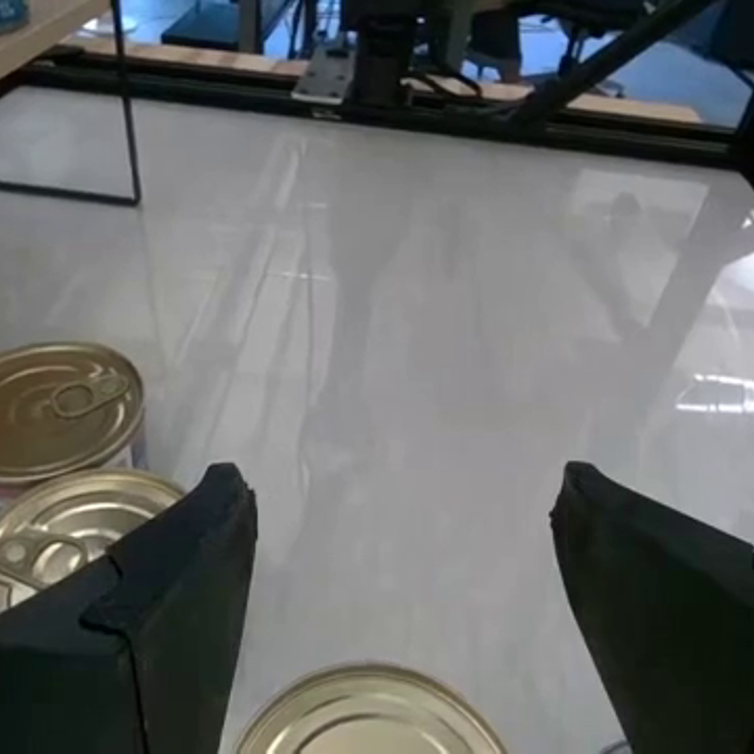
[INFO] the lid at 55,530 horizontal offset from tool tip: Left 11.3 cm.
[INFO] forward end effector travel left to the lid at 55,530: 11.4 cm.
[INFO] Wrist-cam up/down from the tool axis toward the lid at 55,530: Down.
